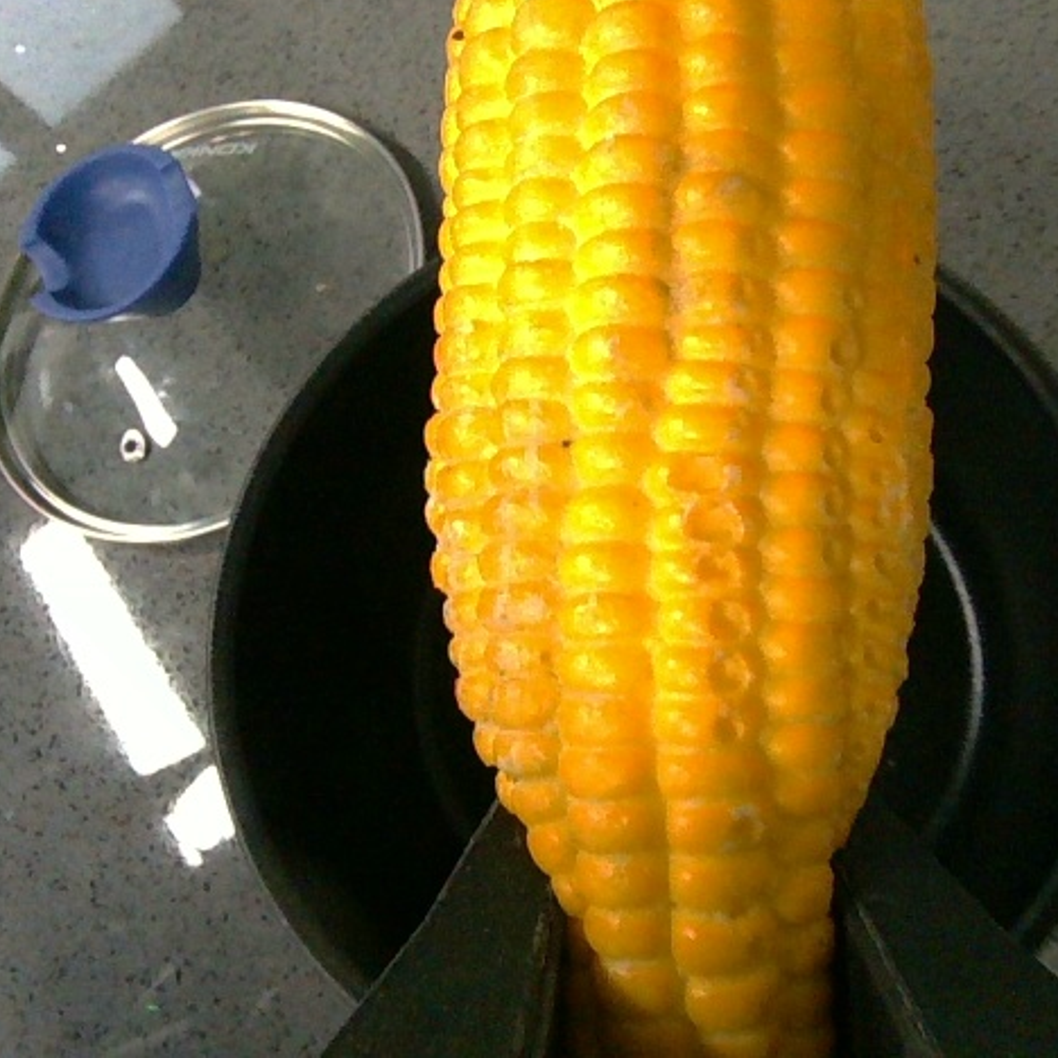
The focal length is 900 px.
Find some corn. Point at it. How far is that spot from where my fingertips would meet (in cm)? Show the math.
Where the fingertips would meet: at (668, 728), depth ≈ 10.0 cm
Corn: at (688, 493), depth ≈ 6.9 cm
Ahead = object depth − fingertip depth = 6.9 − 10.0 = -3.1 cm
Right of the fingertips ≈ -0.1 cm
Down from the fingertips ≈ -2.5 cm
Total distance = √(ahead² + right² + down²) = √((-3.1)² + (-0.1)² + (-2.5)²) = 4.0 cm
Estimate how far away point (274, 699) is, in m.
0.184
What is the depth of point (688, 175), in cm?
7.2
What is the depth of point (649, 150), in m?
0.072
